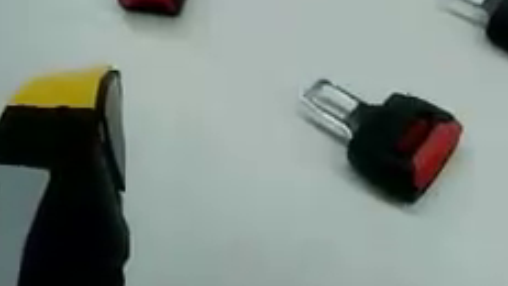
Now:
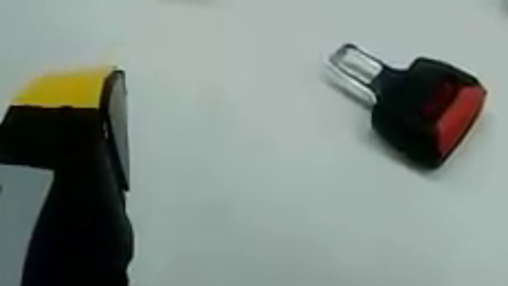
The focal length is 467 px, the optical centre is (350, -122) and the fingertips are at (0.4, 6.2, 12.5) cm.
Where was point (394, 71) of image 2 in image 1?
[370, 106]
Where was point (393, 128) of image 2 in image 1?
[369, 163]
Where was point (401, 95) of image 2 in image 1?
[376, 131]
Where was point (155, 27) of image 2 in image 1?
[130, 59]
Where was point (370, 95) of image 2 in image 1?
[346, 130]
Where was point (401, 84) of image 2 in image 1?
[376, 120]
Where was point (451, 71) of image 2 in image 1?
[427, 107]
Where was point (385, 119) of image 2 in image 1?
[361, 155]
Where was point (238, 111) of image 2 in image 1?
[215, 144]
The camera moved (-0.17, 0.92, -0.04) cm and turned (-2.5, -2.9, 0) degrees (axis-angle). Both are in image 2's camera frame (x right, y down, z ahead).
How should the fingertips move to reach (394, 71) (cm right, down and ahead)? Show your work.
Same point in image 1: (370, 106)
Lens distortion: too large to triangulate
Depth by eye ≈ 24.3 cm
Right of the camera ≈ 2.5 cm
Down from the camera ≈ 10.8 cm
From the fingertips = (right, down, depth) - fingertips = (2.5, 10.8, 24.3) - (0.4, 6.2, 12.5) = (2.1, 4.6, 11.8) cm
Would closing now pinch that exact spot? no
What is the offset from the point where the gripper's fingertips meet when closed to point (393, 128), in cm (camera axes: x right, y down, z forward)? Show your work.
Same point in image 1: (369, 163)
Lens distortion: too large to triangulate
Depth by eye ≈ 21.1 cm
Right of the camera ≈ 2.2 cm
Down from the camera ≈ 12.7 cm
From the fingertips = (right, down, depth) - fingertips = (2.2, 12.7, 21.1) - (0.4, 6.2, 12.5) = (1.8, 6.5, 8.6) cm
Would closing now pinch that exact spot? no
